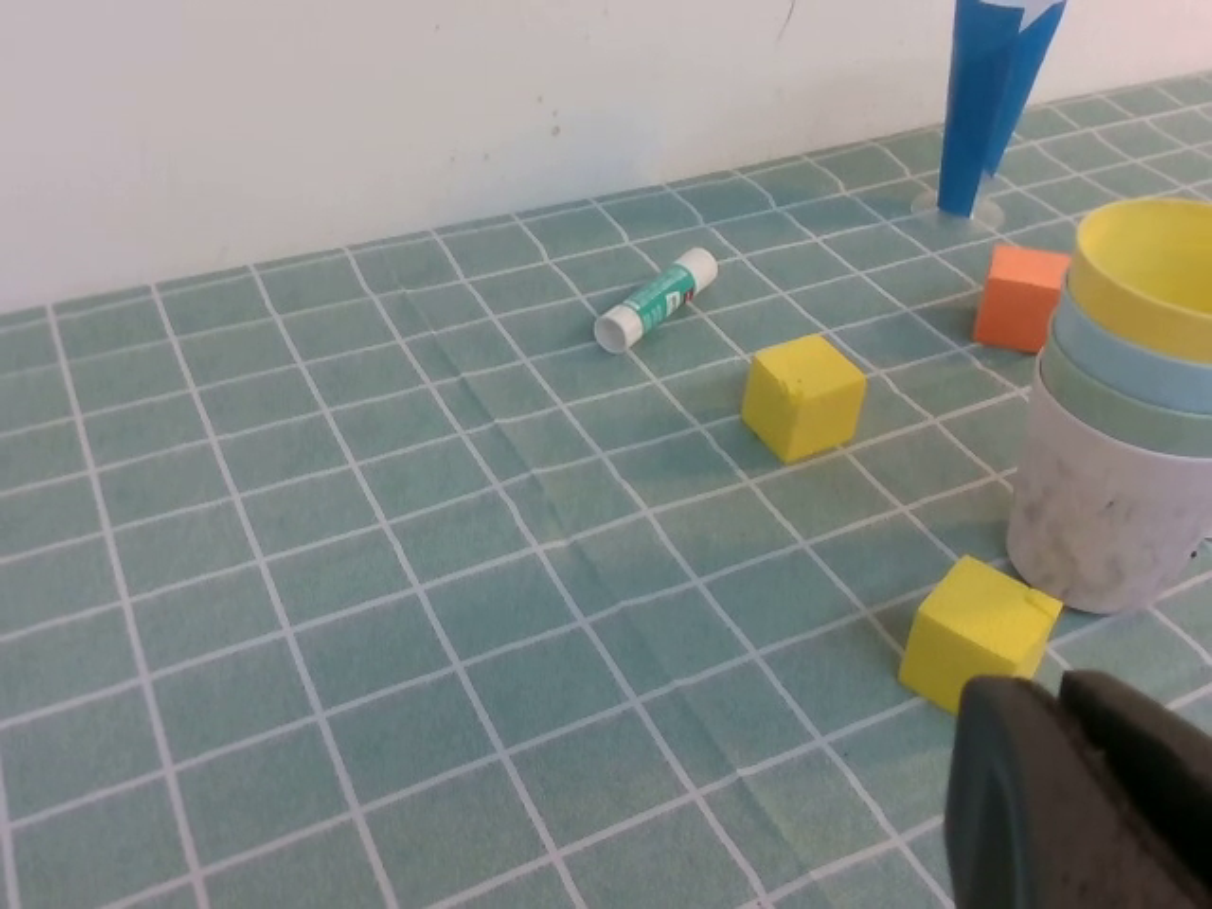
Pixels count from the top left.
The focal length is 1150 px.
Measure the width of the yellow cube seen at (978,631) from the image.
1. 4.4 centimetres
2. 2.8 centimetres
1
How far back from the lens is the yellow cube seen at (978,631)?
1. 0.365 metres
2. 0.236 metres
1
